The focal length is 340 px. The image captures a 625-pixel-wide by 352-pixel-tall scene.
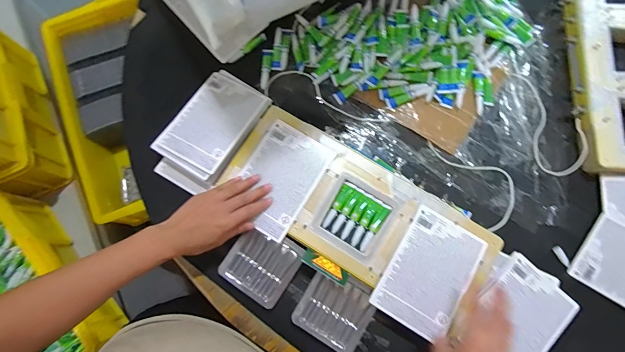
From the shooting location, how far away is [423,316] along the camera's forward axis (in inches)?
19.24

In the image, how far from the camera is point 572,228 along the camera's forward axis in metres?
0.553

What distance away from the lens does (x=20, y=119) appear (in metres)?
0.678

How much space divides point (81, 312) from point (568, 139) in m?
0.771

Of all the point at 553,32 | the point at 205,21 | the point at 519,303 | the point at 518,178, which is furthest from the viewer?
the point at 553,32

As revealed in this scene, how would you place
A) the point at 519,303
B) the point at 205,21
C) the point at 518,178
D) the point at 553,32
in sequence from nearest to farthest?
the point at 205,21 < the point at 519,303 < the point at 518,178 < the point at 553,32

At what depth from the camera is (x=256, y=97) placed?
23.48 inches

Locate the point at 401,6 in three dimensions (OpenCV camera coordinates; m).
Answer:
(0.163, -0.311, 0.621)

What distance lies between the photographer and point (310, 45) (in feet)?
2.035

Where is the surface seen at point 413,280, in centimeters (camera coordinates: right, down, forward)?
(15.0, 15.5, 50.4)

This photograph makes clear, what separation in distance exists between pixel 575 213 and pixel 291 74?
53.6 centimetres

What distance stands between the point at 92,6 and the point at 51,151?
16.35 inches

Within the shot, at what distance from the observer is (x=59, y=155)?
744 mm

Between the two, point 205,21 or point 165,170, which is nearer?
point 205,21

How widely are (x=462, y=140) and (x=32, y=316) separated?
638mm

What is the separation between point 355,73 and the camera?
601 millimetres

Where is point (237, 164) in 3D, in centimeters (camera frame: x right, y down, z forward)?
(-12.2, -1.8, 54.8)

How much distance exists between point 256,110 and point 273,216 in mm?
189

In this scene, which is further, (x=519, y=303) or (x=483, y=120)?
(x=483, y=120)

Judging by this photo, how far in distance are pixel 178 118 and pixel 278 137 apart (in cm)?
17.6

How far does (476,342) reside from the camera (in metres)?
0.409

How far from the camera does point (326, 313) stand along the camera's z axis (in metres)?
0.518
